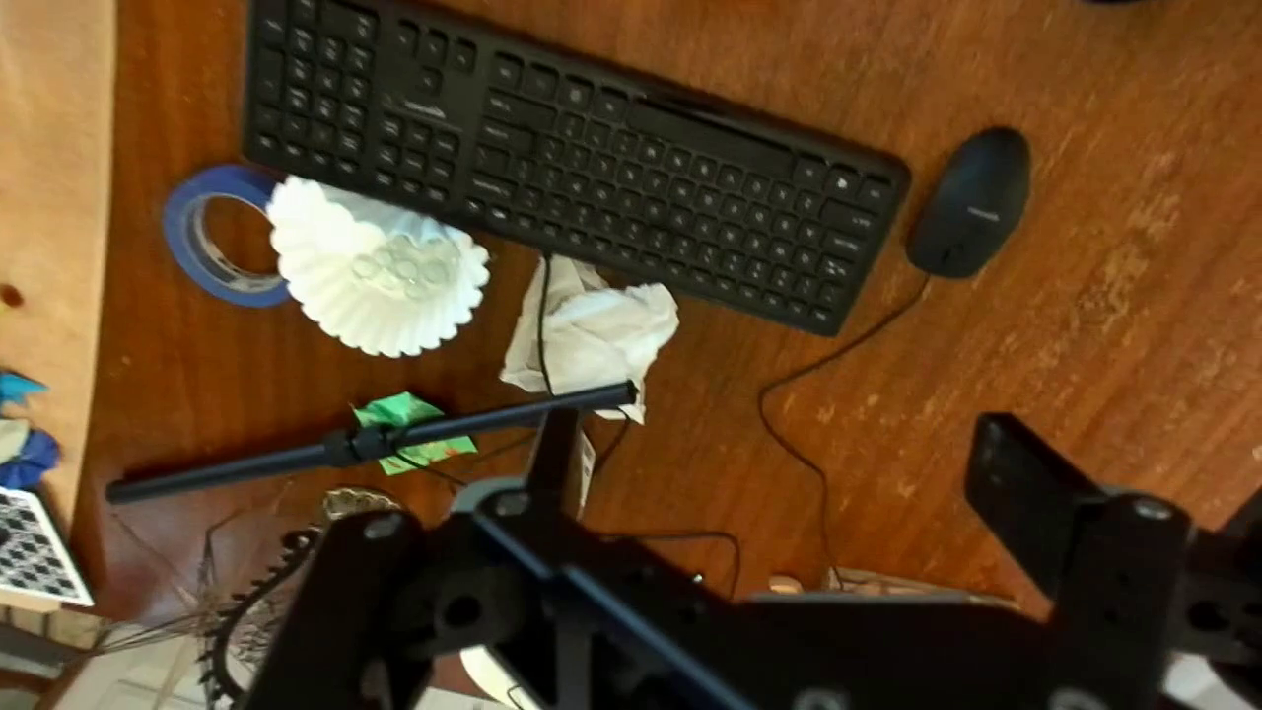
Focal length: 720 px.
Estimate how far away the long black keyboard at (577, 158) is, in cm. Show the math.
True span: about 44.4 cm
Edge pixels: (248, 53), (875, 254)
Apparent span = sqrt((875 - 248)^2 + (254 - 53)^2) = 658 px
Distance from the camera = focal length * true span / apparent span = 720 * 44.4 / 658 = 48.6 cm
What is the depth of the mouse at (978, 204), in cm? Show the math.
True span: about 6.1 cm
Edge pixels: (938, 183), (1017, 225)
Apparent span = sqrt((1017 - 938)^2 + (225 - 183)^2) = 89 px
Distance from the camera = focal length * true span / apparent span = 720 * 6.1 / 89 = 49.3 cm
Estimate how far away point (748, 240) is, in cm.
51.0
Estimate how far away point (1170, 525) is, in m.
0.112
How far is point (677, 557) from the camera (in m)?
0.723
